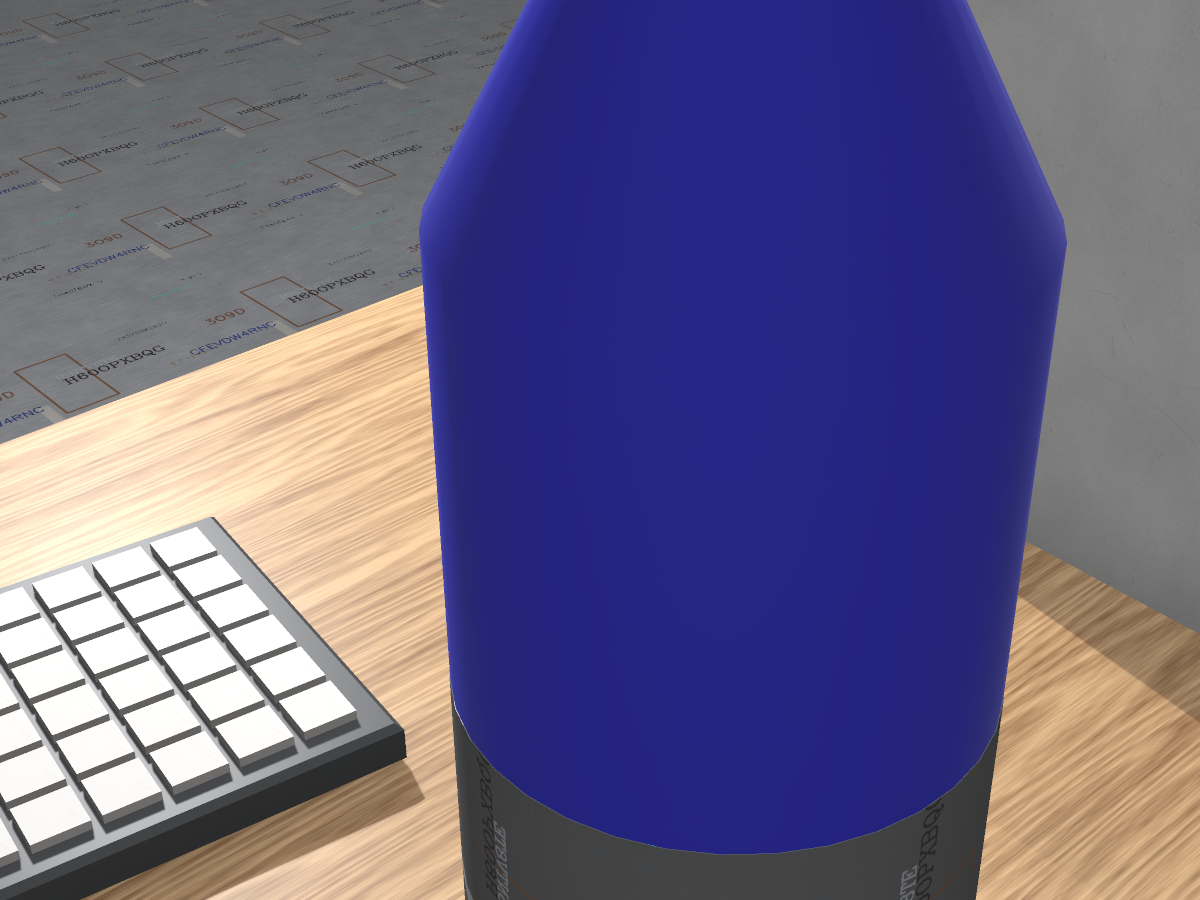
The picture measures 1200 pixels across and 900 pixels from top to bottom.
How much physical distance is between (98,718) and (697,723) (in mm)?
296

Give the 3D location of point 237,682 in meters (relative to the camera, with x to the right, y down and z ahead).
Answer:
(-0.103, 0.066, 0.497)

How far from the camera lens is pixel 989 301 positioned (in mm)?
213

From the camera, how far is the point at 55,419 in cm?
237.6

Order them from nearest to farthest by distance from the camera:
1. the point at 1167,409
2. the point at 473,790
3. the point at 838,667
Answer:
1. the point at 838,667
2. the point at 473,790
3. the point at 1167,409

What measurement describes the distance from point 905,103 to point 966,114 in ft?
0.035

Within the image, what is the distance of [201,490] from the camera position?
2.017 feet

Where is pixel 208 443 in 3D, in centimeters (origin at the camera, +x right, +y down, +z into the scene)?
(-14.3, -0.2, 64.2)

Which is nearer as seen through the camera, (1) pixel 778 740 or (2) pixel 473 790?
(1) pixel 778 740

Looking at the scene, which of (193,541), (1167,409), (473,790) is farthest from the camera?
(193,541)

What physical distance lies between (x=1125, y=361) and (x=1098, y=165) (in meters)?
0.060

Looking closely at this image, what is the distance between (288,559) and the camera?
57.8cm

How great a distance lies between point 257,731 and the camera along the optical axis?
0.479m

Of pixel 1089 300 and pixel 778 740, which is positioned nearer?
pixel 778 740

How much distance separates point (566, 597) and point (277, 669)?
28.8 cm

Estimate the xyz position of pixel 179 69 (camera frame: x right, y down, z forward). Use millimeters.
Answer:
(-858, -777, 3583)

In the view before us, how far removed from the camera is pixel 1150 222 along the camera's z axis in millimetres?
501

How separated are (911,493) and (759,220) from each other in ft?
0.134

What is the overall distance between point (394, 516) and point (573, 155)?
0.399m

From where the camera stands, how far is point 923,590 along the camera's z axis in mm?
229

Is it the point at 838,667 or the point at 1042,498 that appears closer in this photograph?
the point at 838,667

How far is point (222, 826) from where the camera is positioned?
1.520 ft

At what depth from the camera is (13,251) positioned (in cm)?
283.8
